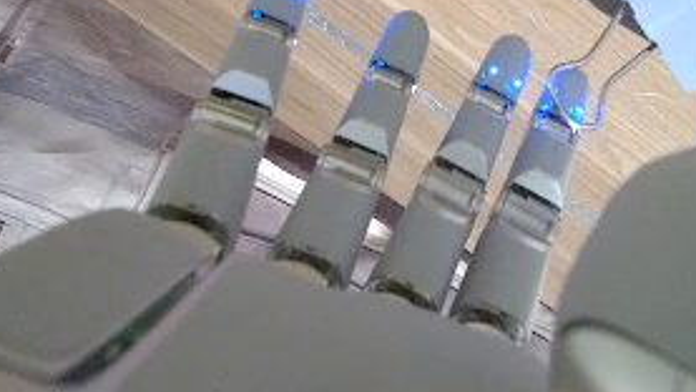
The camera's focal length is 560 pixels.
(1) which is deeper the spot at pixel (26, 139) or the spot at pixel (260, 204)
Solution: the spot at pixel (260, 204)
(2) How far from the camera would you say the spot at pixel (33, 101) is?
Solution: approximately 589 millimetres
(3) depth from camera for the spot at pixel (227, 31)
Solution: approximately 543 millimetres
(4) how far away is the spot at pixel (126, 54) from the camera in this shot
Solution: approximately 636 millimetres
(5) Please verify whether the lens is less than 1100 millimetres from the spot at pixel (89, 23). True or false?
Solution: true
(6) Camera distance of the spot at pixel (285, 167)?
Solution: approximately 659 millimetres
